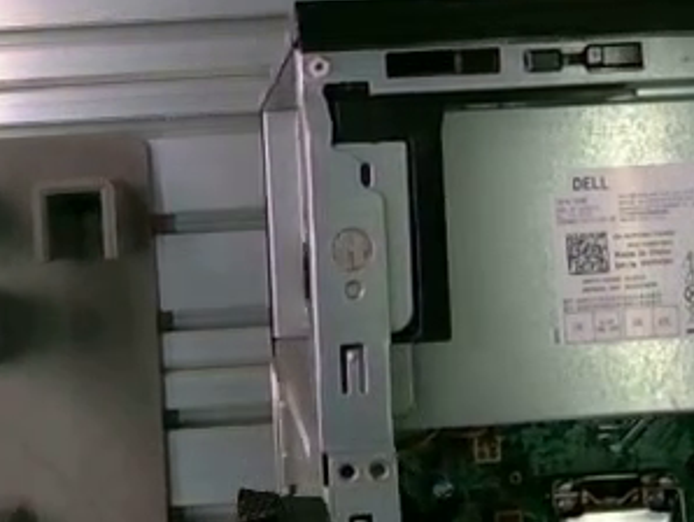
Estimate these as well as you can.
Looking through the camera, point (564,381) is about 23.3 centimeters away.
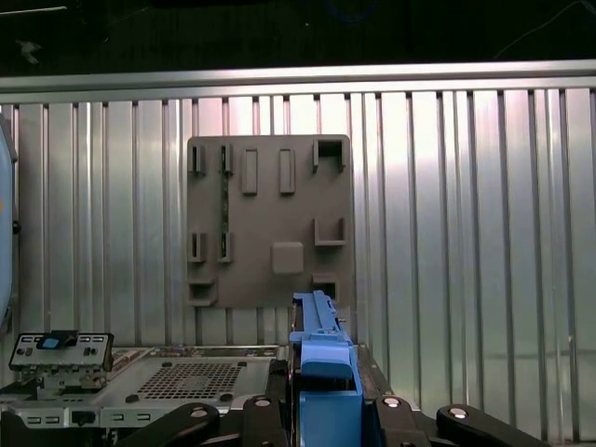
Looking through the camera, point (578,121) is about 47.3 centimeters away.
